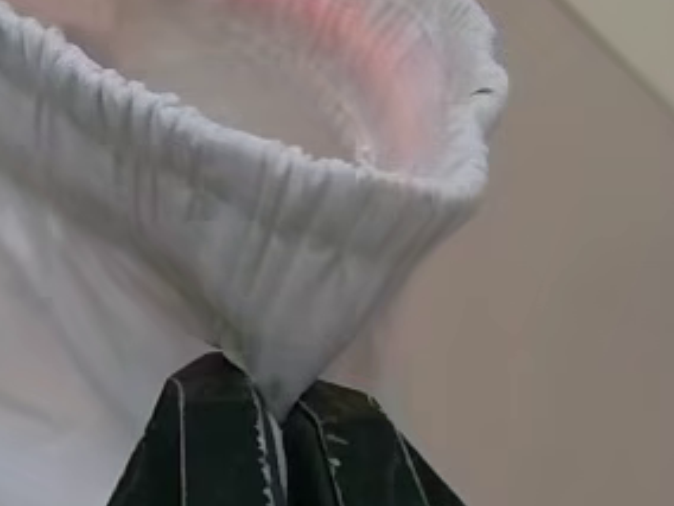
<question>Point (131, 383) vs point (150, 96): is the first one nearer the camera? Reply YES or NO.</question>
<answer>NO</answer>
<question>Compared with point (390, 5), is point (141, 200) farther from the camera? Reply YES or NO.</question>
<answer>NO</answer>
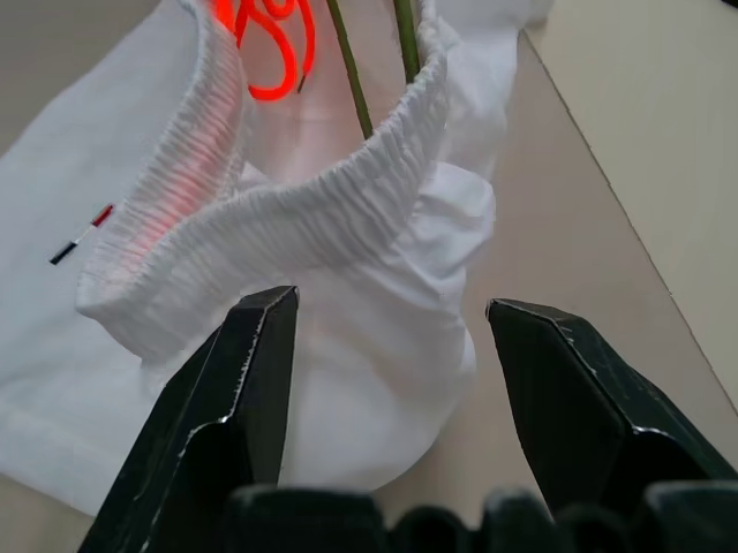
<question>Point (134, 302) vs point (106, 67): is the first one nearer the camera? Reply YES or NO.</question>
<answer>YES</answer>
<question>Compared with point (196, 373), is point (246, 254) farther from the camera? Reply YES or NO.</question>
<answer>YES</answer>
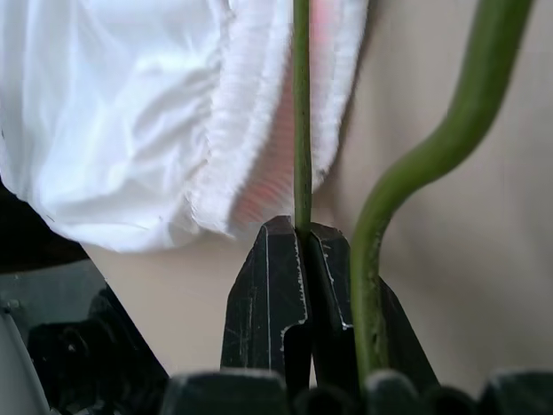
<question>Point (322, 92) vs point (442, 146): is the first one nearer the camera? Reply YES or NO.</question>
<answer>NO</answer>
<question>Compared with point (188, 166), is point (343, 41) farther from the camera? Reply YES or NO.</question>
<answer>NO</answer>
